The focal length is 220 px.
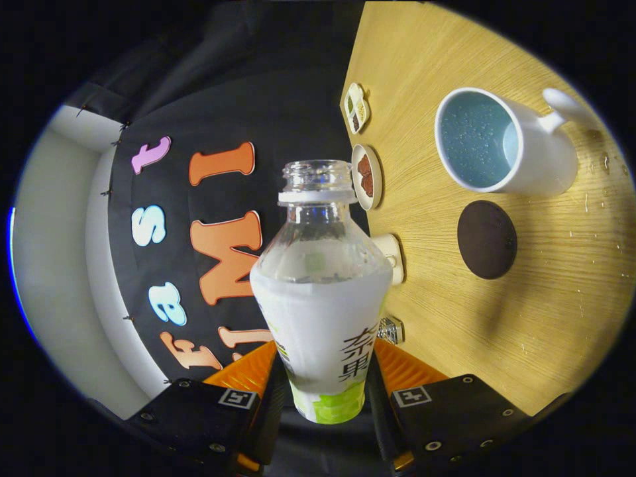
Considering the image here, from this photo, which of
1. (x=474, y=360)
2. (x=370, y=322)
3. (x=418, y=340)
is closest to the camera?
(x=370, y=322)

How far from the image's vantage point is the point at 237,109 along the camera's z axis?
0.732 meters

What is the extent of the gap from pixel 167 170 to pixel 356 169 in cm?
79.7

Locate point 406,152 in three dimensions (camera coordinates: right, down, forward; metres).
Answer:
(0.149, -0.172, 0.323)

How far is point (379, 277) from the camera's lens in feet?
0.258

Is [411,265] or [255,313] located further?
[255,313]

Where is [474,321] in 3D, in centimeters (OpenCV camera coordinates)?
(19.4, 11.7, 20.0)

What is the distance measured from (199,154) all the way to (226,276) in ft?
1.905

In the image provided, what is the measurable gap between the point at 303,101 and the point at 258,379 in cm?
96.4

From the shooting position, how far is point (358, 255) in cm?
8.1

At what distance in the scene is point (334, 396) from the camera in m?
0.096

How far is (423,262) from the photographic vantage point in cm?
33.1

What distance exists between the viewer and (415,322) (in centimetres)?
36.7

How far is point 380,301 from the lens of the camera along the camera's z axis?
0.271ft

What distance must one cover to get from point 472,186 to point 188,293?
3.043 feet

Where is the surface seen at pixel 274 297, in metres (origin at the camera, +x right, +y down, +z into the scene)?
(-0.016, 0.024, 0.075)

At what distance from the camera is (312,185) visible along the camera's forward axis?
0.269 feet

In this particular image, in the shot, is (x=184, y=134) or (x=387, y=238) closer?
(x=387, y=238)

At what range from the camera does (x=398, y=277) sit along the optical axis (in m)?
0.402

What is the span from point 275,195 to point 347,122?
38.8 cm

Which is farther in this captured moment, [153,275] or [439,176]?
[153,275]

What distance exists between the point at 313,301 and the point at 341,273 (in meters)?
0.015

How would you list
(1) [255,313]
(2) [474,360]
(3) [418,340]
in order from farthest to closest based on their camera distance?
(1) [255,313], (3) [418,340], (2) [474,360]
